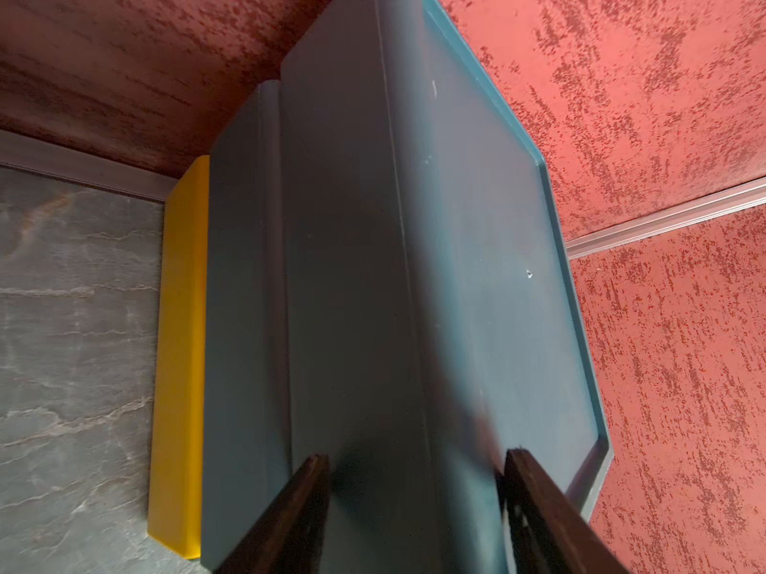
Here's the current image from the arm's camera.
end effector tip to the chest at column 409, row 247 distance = 6.0 centimeters
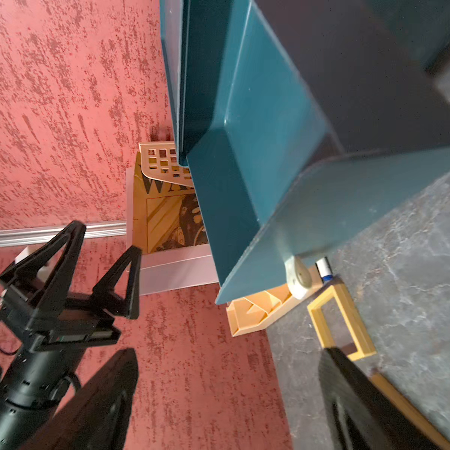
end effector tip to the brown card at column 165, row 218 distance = 38.1 centimeters
